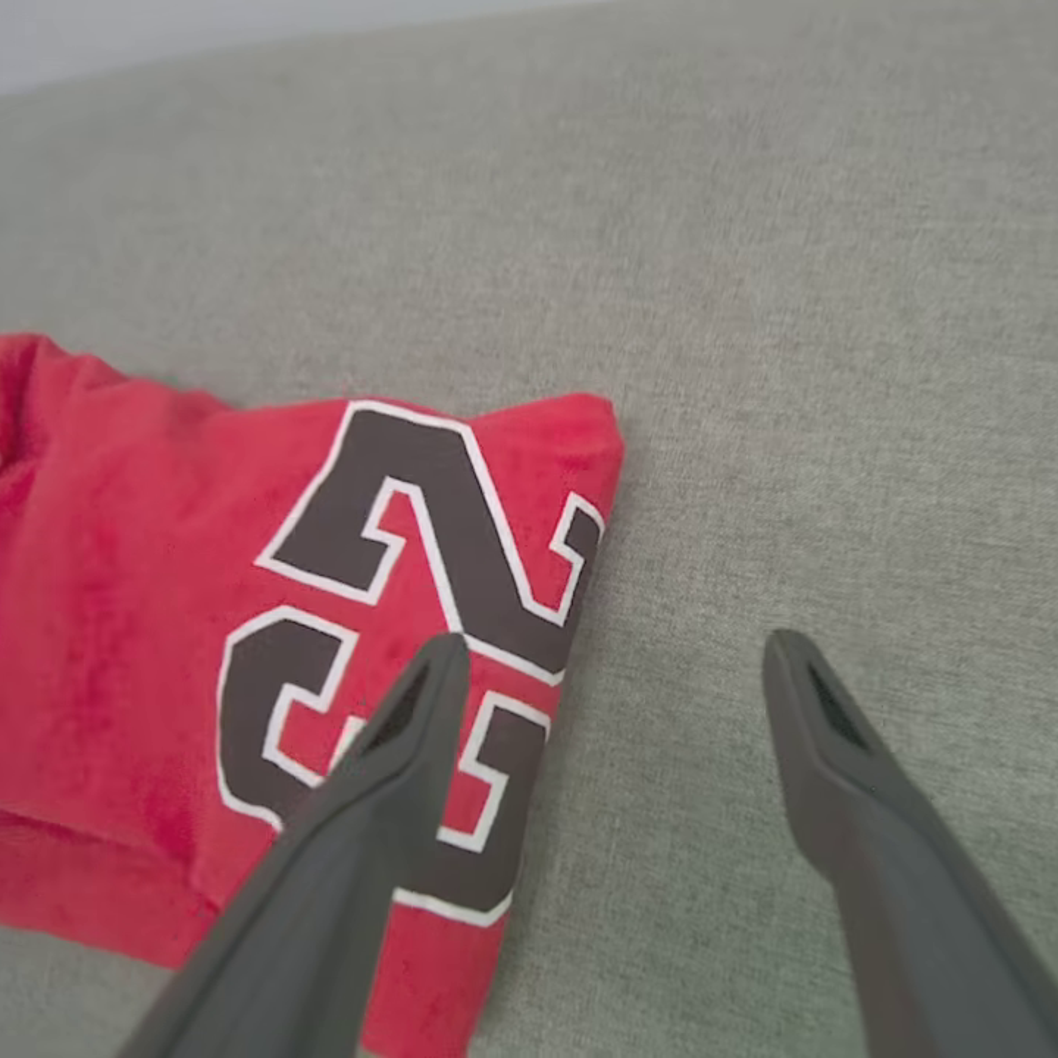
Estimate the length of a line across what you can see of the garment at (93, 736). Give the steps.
True size ≈ 14.2 cm
Edges: (44, 931), (180, 392)
Size in the image = sqrt((180 - 44)^2 + (931 - 392)^2) = 556 px
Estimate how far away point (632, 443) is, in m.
0.20
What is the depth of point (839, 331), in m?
0.20
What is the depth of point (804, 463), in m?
0.19
